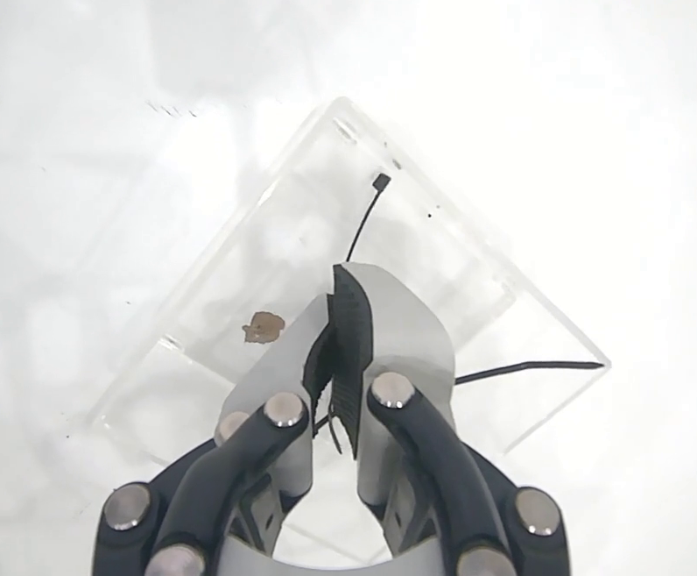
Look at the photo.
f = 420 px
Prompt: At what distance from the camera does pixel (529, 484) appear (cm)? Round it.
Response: It's about 19 cm away.

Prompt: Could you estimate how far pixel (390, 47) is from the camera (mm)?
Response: 113 mm or so.

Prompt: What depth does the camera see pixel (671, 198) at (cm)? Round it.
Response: Maybe 14 cm.

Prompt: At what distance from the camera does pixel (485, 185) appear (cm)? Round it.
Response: Somewhere near 13 cm.

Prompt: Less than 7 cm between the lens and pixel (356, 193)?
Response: No

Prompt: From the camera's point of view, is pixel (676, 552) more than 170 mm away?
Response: Yes

